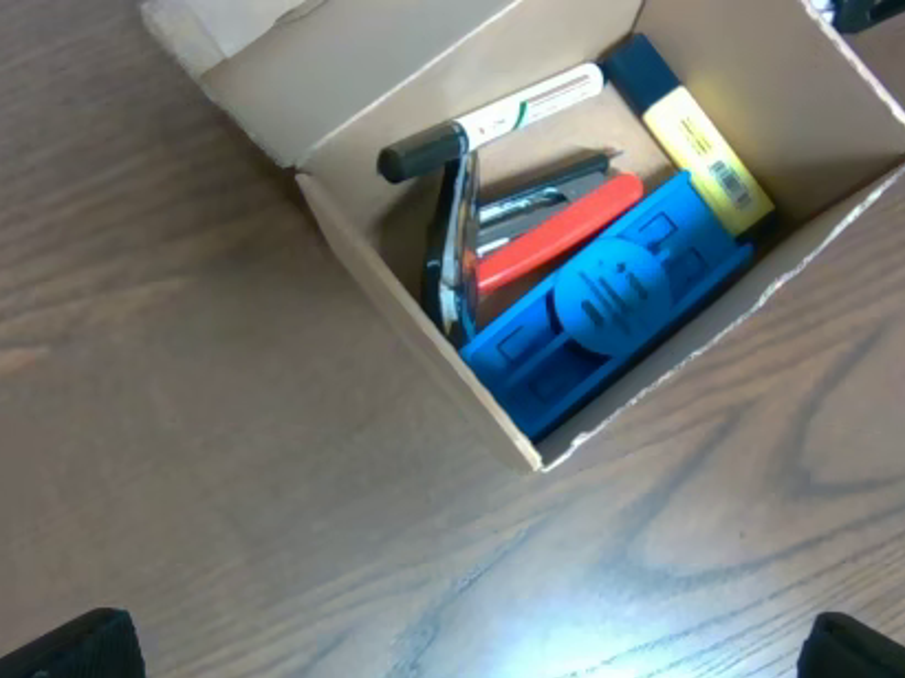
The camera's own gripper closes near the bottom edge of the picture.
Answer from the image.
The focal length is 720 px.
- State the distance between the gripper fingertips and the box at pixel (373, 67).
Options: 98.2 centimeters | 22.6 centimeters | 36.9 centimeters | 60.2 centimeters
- 22.6 centimeters
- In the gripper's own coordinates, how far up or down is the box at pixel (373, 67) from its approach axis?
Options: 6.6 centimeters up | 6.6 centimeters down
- 6.6 centimeters up
